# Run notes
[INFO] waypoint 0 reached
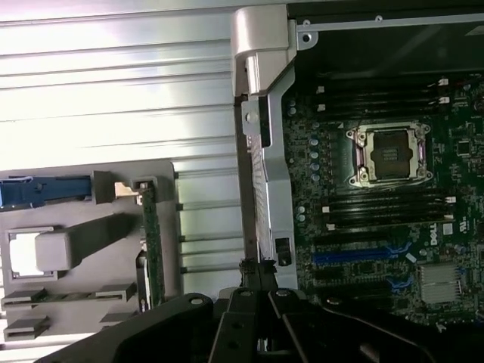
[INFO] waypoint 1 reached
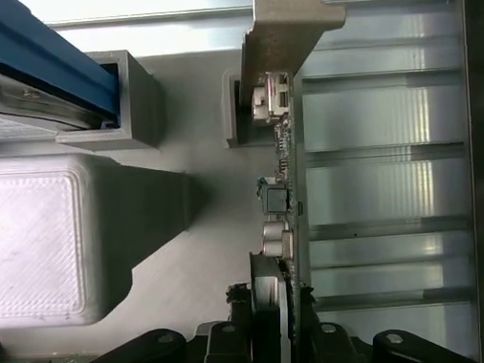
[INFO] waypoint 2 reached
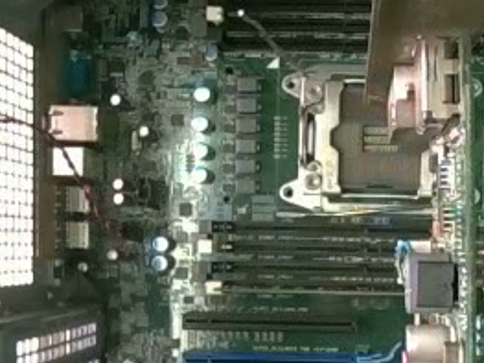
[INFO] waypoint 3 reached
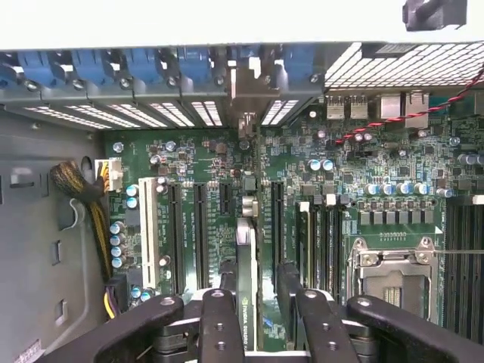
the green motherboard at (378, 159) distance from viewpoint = 24.0 cm
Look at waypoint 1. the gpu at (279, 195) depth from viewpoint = 13.7 cm
